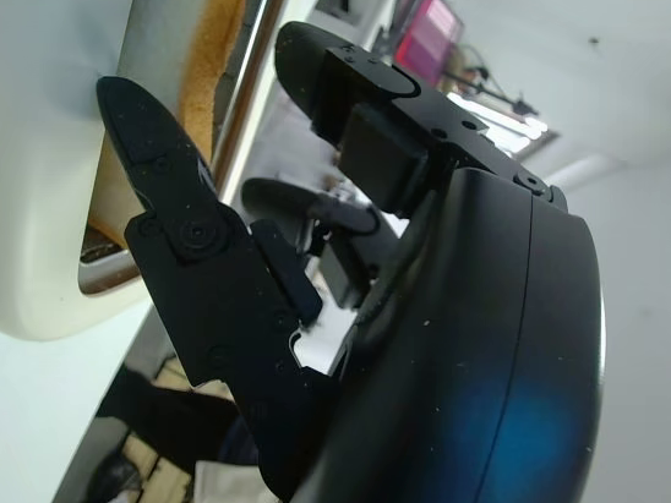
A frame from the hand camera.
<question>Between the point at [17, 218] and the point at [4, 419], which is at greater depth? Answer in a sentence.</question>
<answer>I think the point at [4, 419].</answer>
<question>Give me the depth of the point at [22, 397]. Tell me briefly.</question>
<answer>Roughly 38.8cm from the viewpoint.</answer>
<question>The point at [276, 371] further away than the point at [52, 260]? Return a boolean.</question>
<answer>false</answer>
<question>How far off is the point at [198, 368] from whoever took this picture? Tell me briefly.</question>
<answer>Roughly 7.0cm from the viewpoint.</answer>
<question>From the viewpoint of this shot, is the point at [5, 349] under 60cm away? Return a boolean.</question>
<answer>true</answer>
